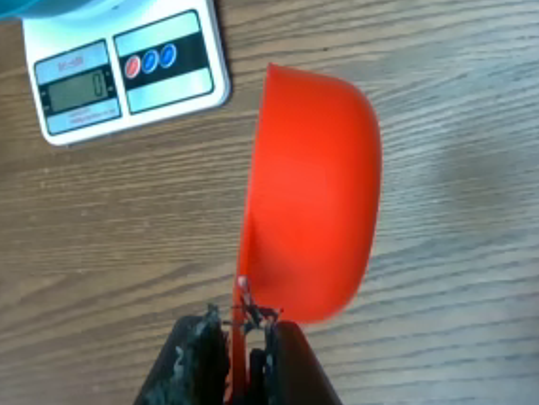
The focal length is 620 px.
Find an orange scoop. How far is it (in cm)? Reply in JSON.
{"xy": [314, 169], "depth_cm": 12.4}
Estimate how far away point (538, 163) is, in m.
0.322
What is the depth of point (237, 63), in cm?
40.1
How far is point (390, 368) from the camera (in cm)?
34.9
